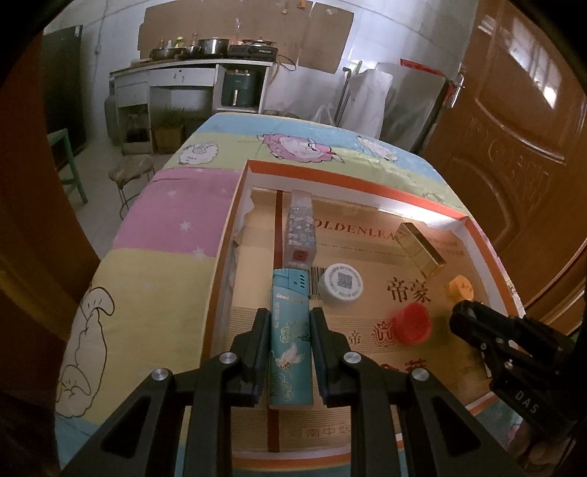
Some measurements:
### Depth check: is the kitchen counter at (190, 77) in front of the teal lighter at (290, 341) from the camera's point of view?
No

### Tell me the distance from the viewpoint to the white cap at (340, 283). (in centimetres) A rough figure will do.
14 centimetres

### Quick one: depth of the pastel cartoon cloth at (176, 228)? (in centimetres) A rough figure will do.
17 centimetres

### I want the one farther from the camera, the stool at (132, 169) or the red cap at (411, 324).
The stool

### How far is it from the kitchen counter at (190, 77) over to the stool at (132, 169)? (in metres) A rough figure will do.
0.75 metres

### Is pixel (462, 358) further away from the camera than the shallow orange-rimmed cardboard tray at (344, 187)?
No

